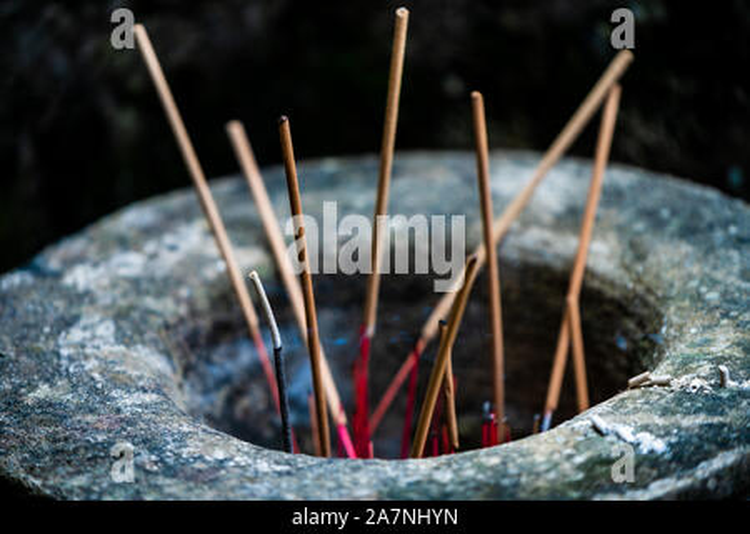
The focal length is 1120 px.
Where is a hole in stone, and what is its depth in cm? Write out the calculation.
Location: (399, 326)
Edge pixels: (182, 372), (659, 326)
Apparent size = √((659 - 182)² + (372 - 326)²) = 479 px
Actual size ≈ 18.2 cm
Depth = focal length · actual size / apparent size = 1120 · 18.2 / 479 = 42.6 cm
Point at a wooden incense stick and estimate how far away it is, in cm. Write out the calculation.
Location: (377, 231)
Edge pixels: (357, 451), (400, 10)
Apparent size = √((400 - 357)² + (451 - 10)²) = 443 px
Actual size ≈ 15.4 cm
Depth = focal length · actual size / apparent size = 1120 · 15.4 / 443 = 38.9 cm
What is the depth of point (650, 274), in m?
0.387
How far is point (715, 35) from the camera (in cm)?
51.0
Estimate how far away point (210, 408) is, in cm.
40.3
